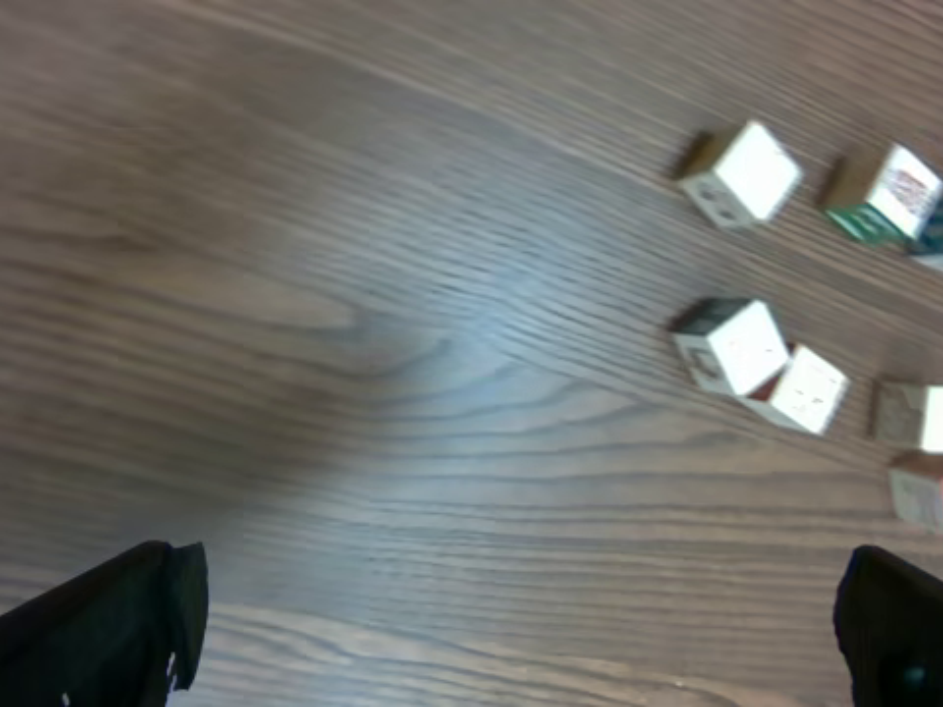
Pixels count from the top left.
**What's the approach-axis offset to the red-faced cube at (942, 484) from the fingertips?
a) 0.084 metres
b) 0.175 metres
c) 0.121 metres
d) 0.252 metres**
b

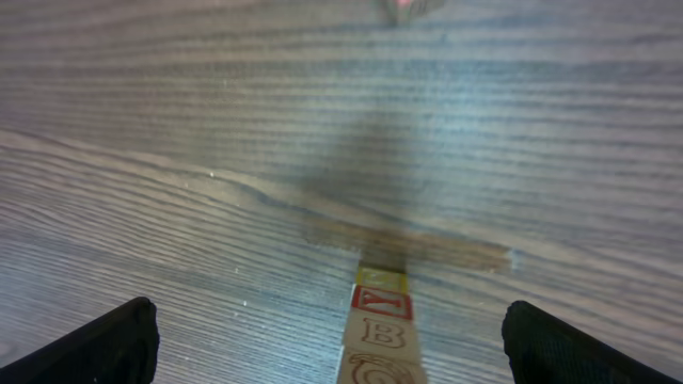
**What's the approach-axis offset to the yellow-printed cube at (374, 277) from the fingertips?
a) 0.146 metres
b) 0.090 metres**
b

